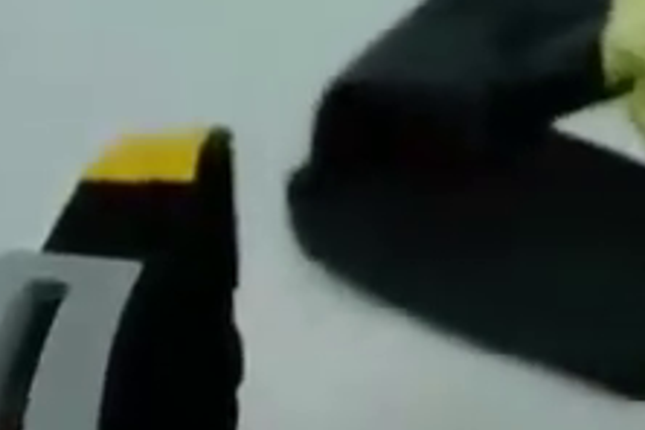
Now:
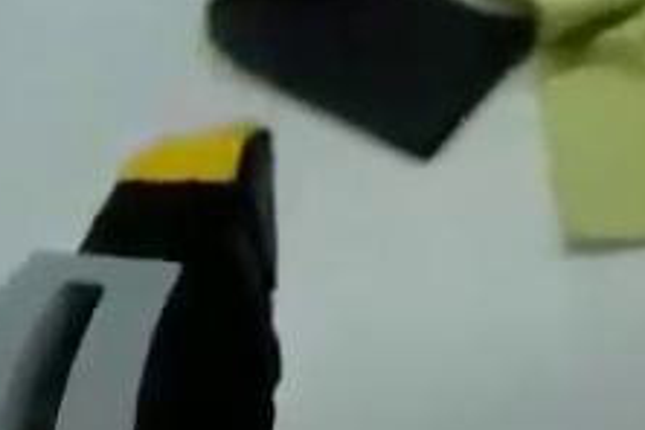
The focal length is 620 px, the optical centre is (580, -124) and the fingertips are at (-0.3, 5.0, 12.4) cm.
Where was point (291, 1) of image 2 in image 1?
[420, 188]
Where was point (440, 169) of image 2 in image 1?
out of view
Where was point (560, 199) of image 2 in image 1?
out of view
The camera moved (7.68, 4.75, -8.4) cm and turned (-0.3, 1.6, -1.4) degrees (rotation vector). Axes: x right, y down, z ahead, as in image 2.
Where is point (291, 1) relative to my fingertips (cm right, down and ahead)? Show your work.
Same point in image 1: (420, 188)
Lens distortion: too large to triangulate
Estimated depth ≈ 28.1 cm
Right of the camera ≈ -14.4 cm
Down from the camera ≈ 6.2 cm
From the fingertips = (right, down, depth) - fingertips = (-14.4, 6.2, 28.1) - (-0.3, 5.0, 12.4) = (-14.1, 1.2, 15.7) cm
Would closing now pinch that exact spot? no
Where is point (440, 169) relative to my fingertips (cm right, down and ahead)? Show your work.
Same point in image 1: out of view, so can't triangulate
Estimated depth ≈ 22.3 cm
Right of the camera ≈ -5.6 cm
Down from the camera ≈ 11.7 cm
From the fingertips = (right, down, depth) - fingertips = (-5.6, 11.7, 22.3) - (-0.3, 5.0, 12.4) = (-5.3, 6.7, 9.9) cm
Would closing now pinch that exact spot? no
